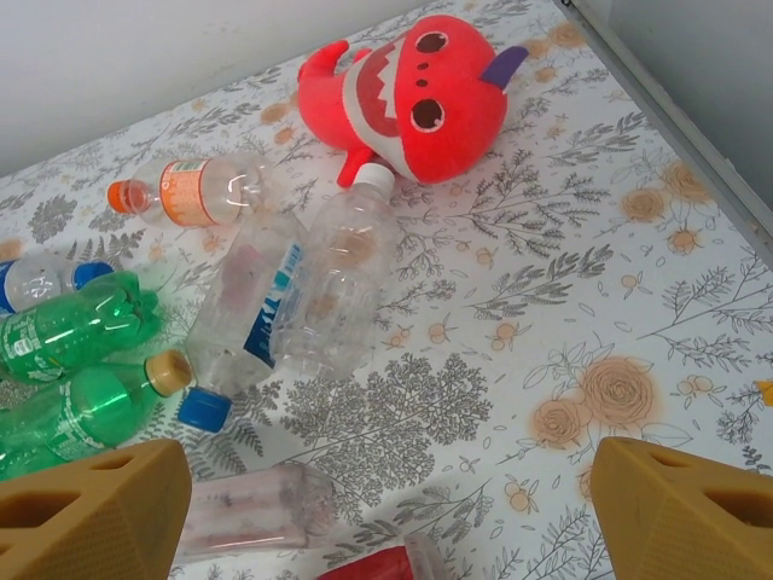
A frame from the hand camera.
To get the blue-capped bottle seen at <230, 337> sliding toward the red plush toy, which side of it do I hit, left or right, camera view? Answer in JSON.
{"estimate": "left"}

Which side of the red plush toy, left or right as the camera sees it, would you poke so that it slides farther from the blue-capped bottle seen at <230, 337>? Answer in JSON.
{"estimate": "left"}

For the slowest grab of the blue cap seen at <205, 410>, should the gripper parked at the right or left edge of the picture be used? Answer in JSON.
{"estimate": "right"}

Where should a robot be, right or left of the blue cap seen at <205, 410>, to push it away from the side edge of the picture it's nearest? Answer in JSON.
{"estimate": "left"}

